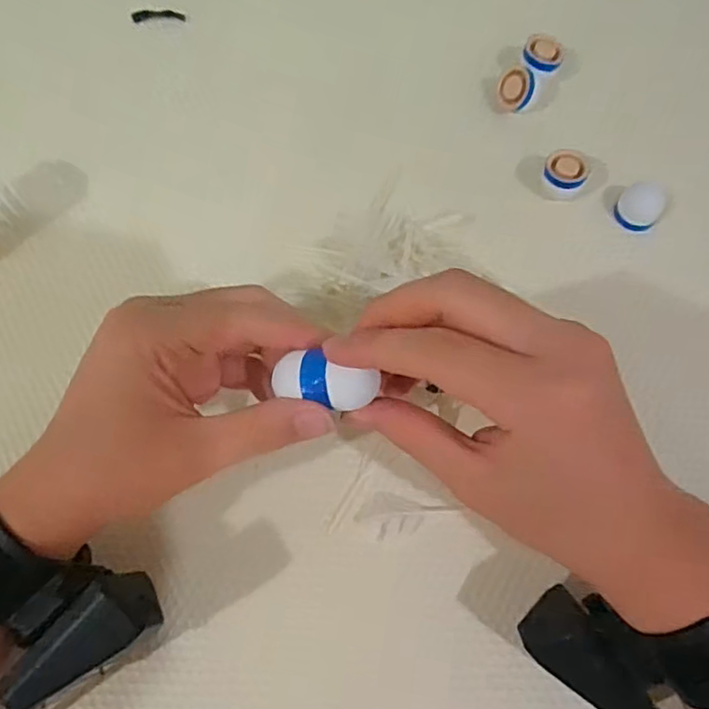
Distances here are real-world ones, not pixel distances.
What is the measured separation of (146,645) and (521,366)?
24.1 cm

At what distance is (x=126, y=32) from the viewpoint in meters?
0.45

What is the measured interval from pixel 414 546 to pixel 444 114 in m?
0.31

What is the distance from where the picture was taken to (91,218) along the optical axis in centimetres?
41.0

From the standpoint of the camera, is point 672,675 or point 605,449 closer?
point 605,449

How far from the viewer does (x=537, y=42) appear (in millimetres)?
416

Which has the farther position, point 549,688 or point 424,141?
point 424,141

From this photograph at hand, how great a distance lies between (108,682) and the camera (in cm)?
30.0

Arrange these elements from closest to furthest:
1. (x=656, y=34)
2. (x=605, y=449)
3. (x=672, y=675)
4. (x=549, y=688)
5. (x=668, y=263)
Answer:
(x=605, y=449)
(x=672, y=675)
(x=549, y=688)
(x=668, y=263)
(x=656, y=34)

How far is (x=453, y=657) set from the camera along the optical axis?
0.30 meters

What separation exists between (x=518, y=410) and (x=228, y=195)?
1.042ft

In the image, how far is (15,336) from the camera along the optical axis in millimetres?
402

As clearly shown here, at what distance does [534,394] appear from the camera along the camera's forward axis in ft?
0.67

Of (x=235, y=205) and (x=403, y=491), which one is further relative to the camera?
(x=235, y=205)

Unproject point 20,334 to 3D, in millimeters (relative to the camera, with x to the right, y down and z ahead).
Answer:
(-218, -12, 403)

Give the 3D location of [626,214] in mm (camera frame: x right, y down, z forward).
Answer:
(171, -87, 388)

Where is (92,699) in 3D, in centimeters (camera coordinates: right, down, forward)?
(-13.1, 17.3, 29.6)

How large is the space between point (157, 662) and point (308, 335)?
0.19 metres

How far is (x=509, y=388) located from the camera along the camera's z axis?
0.682 ft

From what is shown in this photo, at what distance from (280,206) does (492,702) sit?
1.160ft

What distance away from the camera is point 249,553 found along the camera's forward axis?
32.4cm

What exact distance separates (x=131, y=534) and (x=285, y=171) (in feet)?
0.92

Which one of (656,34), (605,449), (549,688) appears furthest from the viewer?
(656,34)
